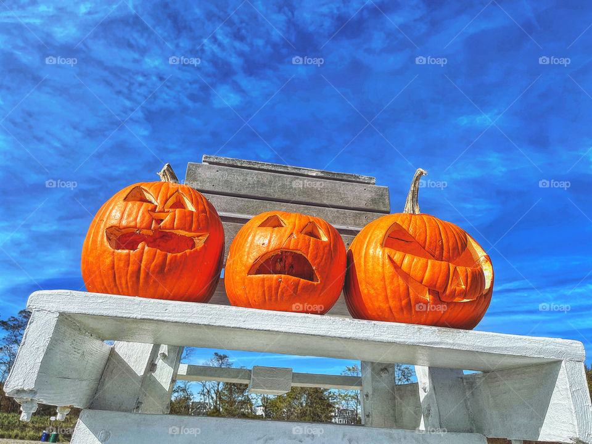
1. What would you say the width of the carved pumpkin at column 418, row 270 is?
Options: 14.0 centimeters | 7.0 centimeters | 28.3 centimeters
28.3 centimeters
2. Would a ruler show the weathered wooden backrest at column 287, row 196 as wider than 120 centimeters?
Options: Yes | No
No
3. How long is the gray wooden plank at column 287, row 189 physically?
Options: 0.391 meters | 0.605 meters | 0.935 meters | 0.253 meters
0.605 meters
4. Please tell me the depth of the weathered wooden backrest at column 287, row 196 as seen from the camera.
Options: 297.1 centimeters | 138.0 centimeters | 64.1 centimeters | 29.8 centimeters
138.0 centimeters
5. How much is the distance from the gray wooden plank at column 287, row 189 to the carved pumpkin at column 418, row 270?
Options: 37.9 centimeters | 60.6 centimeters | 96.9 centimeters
60.6 centimeters
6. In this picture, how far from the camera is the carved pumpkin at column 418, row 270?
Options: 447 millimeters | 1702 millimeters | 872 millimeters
872 millimeters
